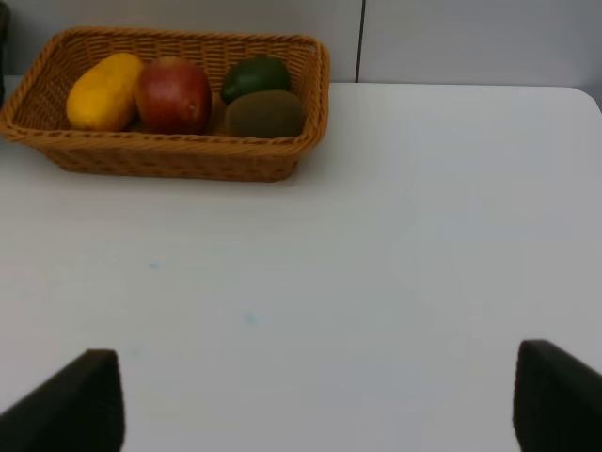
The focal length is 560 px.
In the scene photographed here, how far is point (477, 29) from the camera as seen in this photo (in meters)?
0.63

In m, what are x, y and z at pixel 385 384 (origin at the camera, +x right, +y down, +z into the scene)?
(0.061, 0.110, 0.404)

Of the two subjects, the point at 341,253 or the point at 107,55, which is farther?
the point at 107,55

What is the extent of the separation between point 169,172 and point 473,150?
0.31 meters

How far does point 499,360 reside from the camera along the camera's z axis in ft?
1.37

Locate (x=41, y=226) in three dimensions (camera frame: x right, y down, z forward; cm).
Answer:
(-23.0, -0.3, 51.1)

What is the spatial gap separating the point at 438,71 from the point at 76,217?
432 millimetres

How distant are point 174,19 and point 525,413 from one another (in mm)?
609

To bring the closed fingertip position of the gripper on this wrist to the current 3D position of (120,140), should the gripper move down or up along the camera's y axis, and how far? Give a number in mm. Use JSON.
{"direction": "up", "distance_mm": 108}

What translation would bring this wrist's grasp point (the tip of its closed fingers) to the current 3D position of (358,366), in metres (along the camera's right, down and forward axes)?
(0.039, 0.069, 0.294)

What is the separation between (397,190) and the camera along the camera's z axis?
21.51 inches

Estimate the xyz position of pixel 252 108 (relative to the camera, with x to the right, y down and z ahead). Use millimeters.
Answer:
(-44, -114, 532)

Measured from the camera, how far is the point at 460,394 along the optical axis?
399 mm

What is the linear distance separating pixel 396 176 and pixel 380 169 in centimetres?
1.9

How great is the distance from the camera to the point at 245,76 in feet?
1.88

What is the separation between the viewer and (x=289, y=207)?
529 millimetres

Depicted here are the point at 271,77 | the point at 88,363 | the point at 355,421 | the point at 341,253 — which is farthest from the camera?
the point at 271,77

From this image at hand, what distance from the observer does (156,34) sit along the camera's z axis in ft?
2.02

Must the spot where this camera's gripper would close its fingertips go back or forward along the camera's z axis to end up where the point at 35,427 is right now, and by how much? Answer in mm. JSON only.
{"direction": "back", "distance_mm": 28}

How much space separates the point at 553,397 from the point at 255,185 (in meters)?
0.46

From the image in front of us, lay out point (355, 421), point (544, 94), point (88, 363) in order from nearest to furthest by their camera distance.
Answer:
point (88, 363)
point (355, 421)
point (544, 94)

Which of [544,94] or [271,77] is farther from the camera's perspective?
[544,94]

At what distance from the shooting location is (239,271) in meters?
0.48

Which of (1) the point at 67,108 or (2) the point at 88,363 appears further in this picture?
(1) the point at 67,108

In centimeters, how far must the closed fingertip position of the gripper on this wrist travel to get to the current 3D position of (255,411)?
28.8

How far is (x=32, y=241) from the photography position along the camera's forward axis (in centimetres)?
49.9

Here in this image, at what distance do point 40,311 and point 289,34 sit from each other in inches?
14.97
